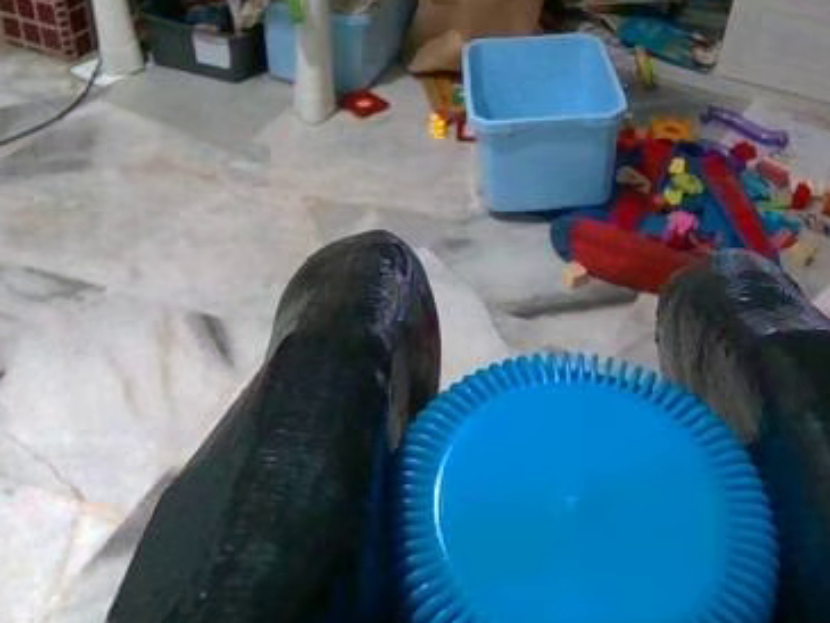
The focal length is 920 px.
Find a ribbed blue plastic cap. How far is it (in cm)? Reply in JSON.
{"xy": [590, 565], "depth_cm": 6.4}
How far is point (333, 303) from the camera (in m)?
0.077
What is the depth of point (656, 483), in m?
0.068
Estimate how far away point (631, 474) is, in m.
0.069
